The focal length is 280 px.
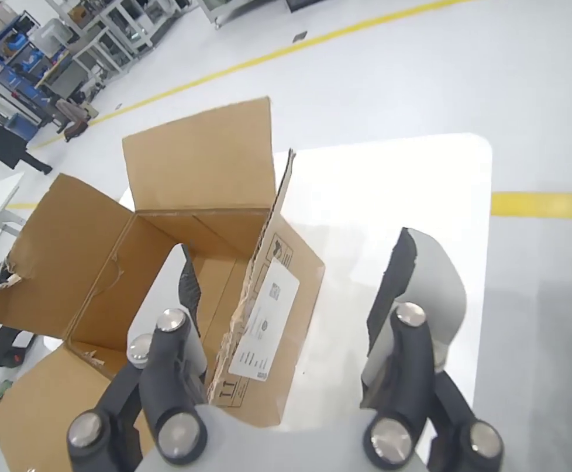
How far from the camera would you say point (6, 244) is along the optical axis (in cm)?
312.9

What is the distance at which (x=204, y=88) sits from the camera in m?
2.655

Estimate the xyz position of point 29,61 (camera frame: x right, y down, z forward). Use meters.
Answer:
(-4.272, -2.905, 4.486)

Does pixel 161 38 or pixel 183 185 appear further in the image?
pixel 161 38

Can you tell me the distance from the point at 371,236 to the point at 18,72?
6556 mm

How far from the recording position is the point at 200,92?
104.44 inches

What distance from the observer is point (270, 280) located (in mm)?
320

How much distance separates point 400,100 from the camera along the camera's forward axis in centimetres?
142.9

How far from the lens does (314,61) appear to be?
6.559 feet

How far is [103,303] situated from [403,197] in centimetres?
51.3

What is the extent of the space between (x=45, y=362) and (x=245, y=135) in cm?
42.0

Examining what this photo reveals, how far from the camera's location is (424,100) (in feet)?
4.447

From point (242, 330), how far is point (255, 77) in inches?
96.30

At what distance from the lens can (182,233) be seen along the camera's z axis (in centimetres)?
50.5

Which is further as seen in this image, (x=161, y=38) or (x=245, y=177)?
(x=161, y=38)

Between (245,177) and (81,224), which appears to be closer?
(245,177)

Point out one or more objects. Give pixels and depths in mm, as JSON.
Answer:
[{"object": "box", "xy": [104, 240], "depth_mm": 456}]

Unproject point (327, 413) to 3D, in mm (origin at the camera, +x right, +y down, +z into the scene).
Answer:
(51, 222, 338)
